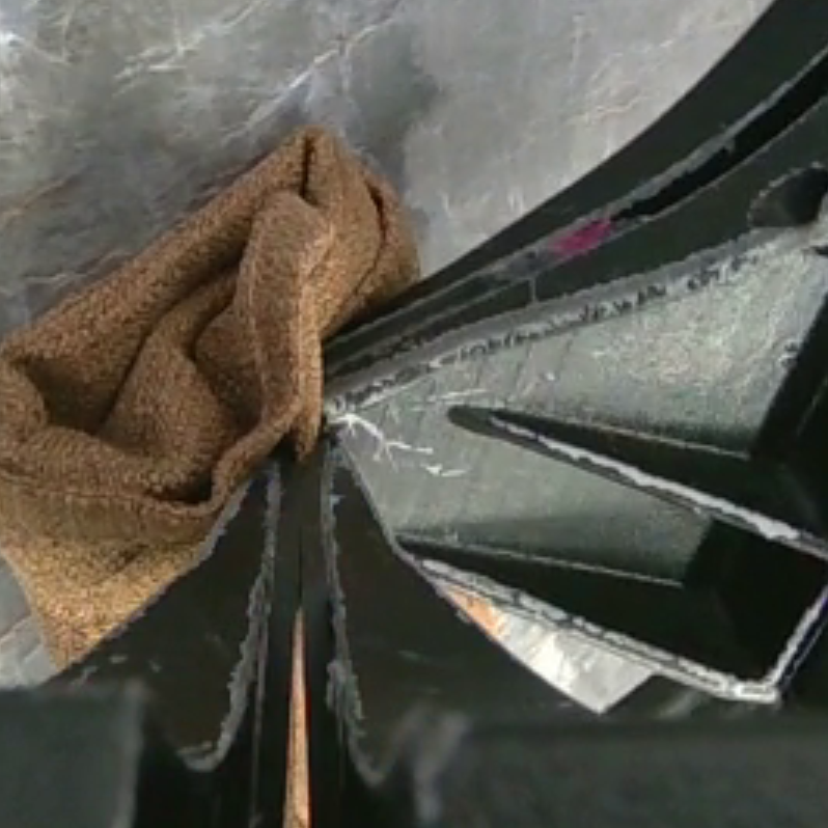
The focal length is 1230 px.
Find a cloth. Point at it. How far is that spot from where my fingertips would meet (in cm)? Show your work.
Where the fingertips would meet: at (303, 482), depth ≈ 14.9 cm
Cloth: at (129, 409), depth ≈ 14.6 cm
Forward = object depth - fingertip depth = 14.6 - 14.9 = -0.3 cm
Right of the fingertips ≈ -2.1 cm
Down from the fingertips ≈ -0.9 cm
Straight-line distance = √(forward² + right² + down²) = √((-0.3)² + (-2.1)² + (-0.9)²) = 2.3 cm
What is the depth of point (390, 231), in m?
0.15
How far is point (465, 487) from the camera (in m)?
0.15
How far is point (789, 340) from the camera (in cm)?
14.7
